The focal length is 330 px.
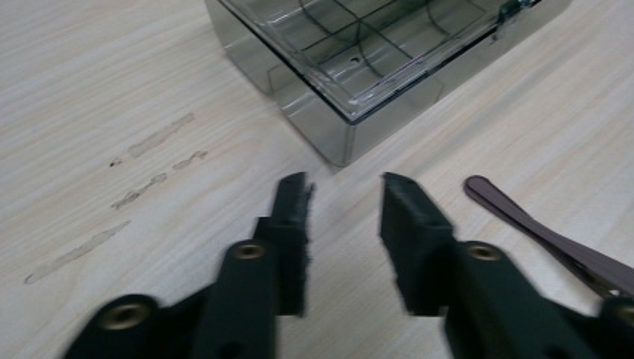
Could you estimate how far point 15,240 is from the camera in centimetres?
15.3

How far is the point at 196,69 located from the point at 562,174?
21.5cm

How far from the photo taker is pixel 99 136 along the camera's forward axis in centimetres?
18.0

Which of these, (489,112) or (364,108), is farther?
(489,112)

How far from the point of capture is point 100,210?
159 millimetres

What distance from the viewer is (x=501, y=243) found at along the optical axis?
0.15 m

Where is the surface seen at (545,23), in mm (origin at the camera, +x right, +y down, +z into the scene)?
(152, -104, 214)

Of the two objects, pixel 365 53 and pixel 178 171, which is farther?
pixel 365 53

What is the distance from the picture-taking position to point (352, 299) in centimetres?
13.8

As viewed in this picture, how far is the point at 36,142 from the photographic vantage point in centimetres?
17.8

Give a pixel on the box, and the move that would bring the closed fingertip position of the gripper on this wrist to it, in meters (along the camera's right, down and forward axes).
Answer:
[374,60], offset (0.026, -0.082, 0.089)

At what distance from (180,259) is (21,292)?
6.9 cm

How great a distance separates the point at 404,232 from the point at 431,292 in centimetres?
1.6

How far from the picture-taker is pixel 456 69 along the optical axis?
16.8 centimetres

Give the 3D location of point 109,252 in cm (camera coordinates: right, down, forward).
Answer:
(-9.6, 3.3, 14.9)

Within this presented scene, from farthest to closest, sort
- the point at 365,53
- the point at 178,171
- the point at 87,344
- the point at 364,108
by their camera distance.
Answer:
the point at 365,53 > the point at 178,171 > the point at 364,108 > the point at 87,344

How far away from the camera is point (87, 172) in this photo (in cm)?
16.9
